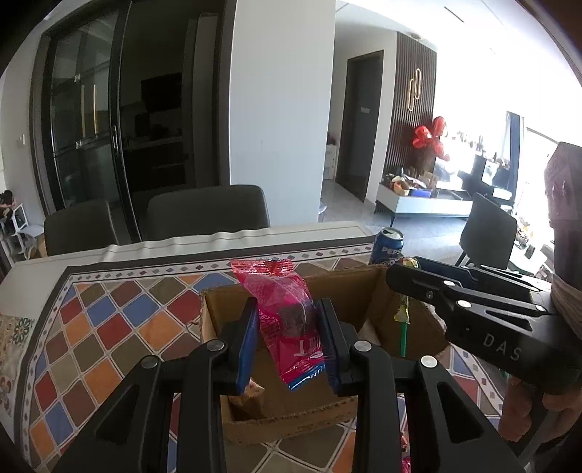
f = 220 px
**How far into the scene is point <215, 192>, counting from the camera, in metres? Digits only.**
0.611

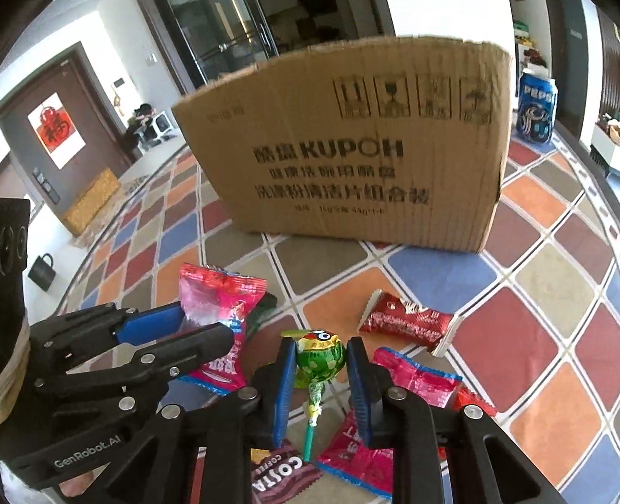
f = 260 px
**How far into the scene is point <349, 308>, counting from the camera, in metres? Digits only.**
0.177

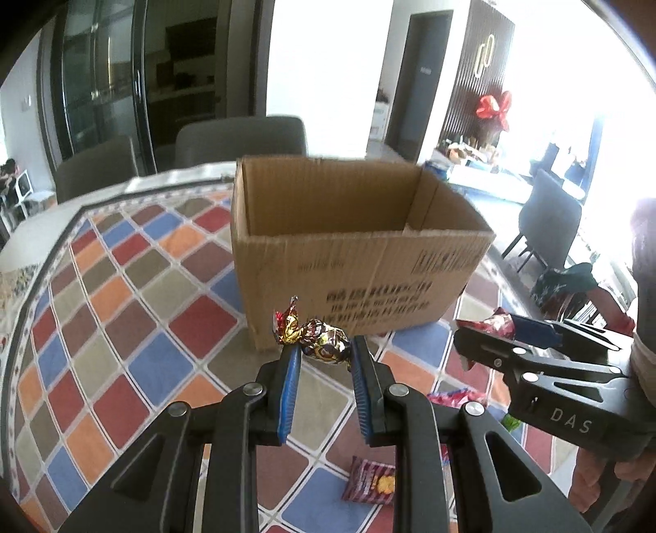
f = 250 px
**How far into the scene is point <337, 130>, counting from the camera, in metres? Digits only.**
1.251

